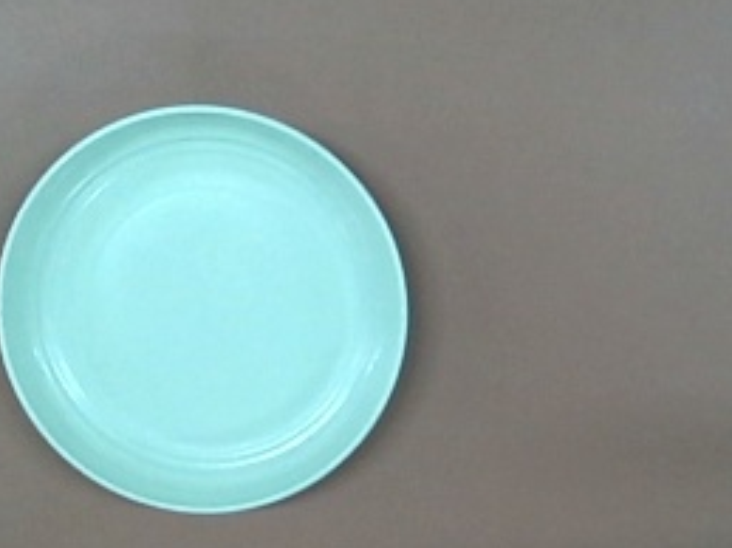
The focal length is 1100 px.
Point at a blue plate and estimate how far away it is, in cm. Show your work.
Pixel: (199, 286)
Opposite edges: (202, 108), (202, 512)
Apparent size = 512 - 108 = 404 px
True size ≈ 19.8 cm
Depth = focal length · true size / apparent size = 1100 · 19.8 / 404 = 53.9 cm
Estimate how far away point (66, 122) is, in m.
0.536
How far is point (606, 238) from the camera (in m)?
0.548
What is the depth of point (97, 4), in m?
0.525
